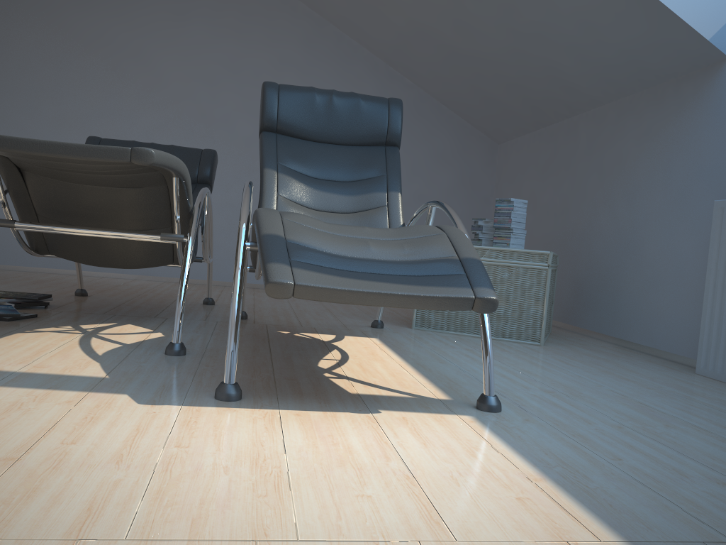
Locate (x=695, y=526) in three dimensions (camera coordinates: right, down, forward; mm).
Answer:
(599, 457, 1131)

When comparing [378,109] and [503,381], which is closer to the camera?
[503,381]

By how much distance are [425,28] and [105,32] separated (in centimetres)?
268

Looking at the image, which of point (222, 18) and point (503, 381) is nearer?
point (503, 381)

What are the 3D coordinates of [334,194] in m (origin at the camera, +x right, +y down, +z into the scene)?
(-0.14, -0.37, 2.99)

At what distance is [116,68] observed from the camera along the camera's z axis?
207 inches

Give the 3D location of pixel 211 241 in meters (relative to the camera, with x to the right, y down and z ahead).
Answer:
(-0.88, -0.18, 3.65)

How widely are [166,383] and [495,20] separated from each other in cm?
315

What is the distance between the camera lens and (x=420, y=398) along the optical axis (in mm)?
1935

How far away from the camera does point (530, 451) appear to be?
149 cm

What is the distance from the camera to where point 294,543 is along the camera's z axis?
36.8 inches

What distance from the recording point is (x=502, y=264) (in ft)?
11.3

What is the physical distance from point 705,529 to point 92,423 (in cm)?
126

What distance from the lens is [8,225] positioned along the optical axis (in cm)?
238

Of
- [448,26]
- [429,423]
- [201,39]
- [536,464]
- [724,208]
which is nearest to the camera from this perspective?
[536,464]

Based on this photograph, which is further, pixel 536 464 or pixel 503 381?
pixel 503 381

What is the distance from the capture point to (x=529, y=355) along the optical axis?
300 cm

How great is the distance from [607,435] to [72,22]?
17.2 ft

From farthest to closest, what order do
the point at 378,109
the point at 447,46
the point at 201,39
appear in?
the point at 201,39 > the point at 447,46 > the point at 378,109

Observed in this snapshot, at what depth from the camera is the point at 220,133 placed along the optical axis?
17.8ft

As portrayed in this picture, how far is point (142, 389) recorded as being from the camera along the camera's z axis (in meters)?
1.76

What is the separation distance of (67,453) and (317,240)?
0.90m

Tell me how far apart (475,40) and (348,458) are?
366cm
